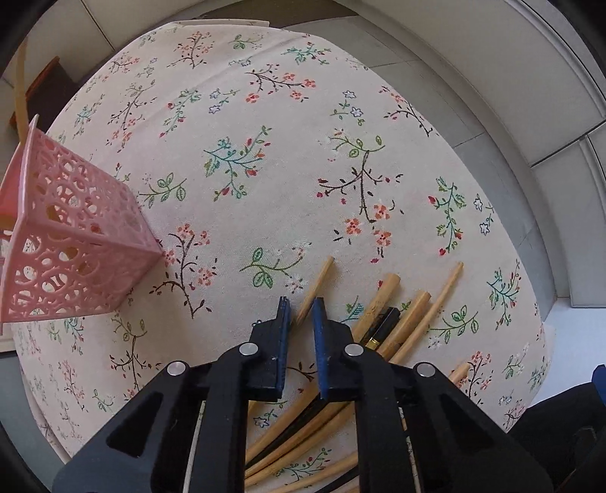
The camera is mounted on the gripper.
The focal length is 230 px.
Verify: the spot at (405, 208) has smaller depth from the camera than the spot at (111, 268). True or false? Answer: false
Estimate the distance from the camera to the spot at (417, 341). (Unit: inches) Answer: 4.9
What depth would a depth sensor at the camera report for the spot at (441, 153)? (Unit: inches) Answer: 5.6
